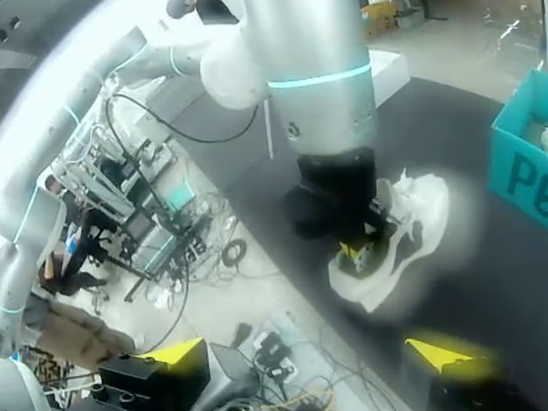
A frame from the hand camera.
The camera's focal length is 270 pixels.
By my estimate, the spot at pixel 266,137 is 0.913 metres from the camera.
By my estimate, the spot at pixel 228,258 is 1.797 metres from the camera.
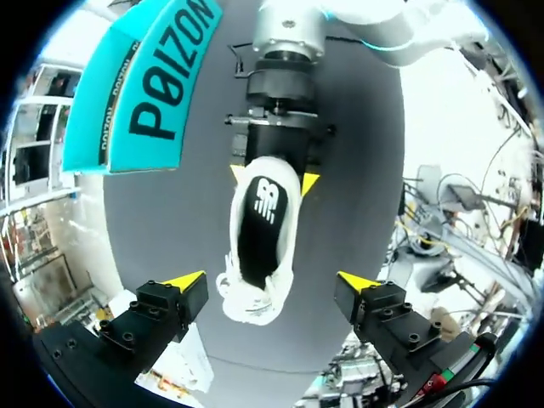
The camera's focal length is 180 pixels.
By my estimate, the spot at pixel 367,79 is 0.225 metres from the camera.
By my estimate, the spot at pixel 331,211 is 0.280 metres from the camera.
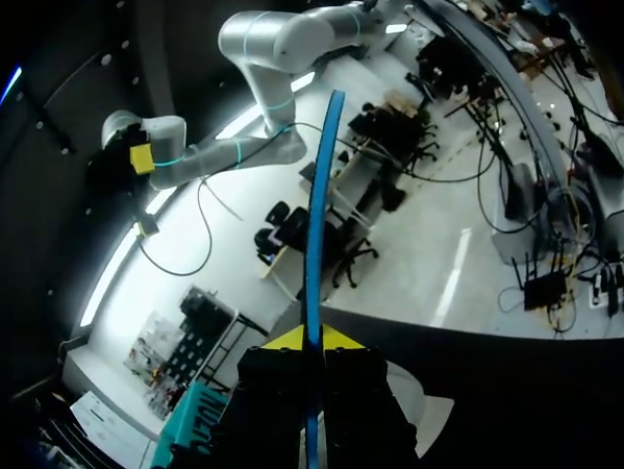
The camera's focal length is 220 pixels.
By my estimate, the spot at pixel 184,285 is 2.644 metres from the camera.
By my estimate, the spot at pixel 156,373 is 2.122 metres from the camera.
